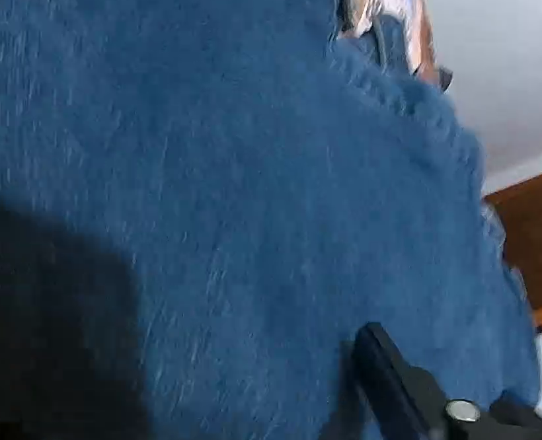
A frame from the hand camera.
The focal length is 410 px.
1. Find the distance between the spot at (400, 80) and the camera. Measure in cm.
about 23.6 cm
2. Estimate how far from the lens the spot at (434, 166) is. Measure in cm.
about 23.1 cm
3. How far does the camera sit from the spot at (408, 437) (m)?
about 0.075 m
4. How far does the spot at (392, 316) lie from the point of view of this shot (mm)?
about 147 mm
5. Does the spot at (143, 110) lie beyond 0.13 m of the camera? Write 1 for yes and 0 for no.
0
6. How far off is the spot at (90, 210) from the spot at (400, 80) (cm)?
about 22.1 cm
